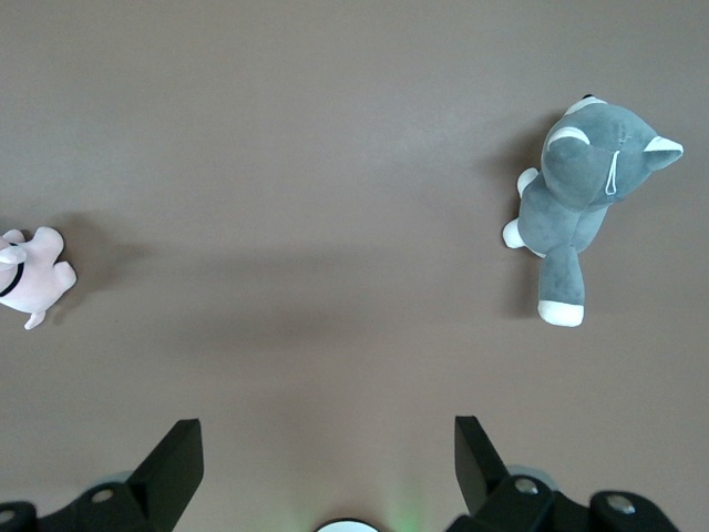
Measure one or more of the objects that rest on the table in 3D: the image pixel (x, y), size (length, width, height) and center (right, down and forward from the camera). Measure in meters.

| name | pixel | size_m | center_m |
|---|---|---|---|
| gray plush husky | [599, 152] | [0.252, 0.124, 0.152] | [0.250, -0.066, 0.527] |

